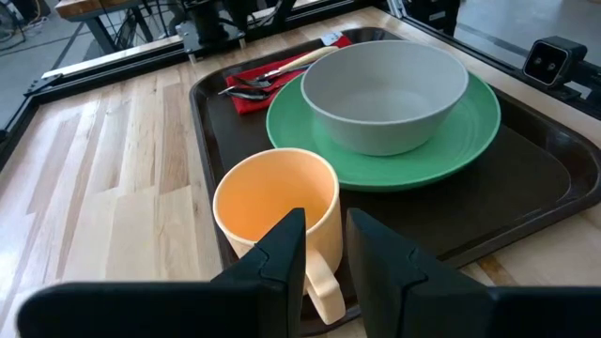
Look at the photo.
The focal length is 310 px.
(1) Camera distance of point column 231, row 114 in metres?
Solution: approx. 0.457 m
(2) Based on this photo, what's the distance between the orange cup @ column 273, row 203 and point column 120, row 179 in metres?
Solution: approx. 0.250 m
(3) Quick one: depth of the orange cup @ column 273, row 203 in metres?
Solution: approx. 0.262 m
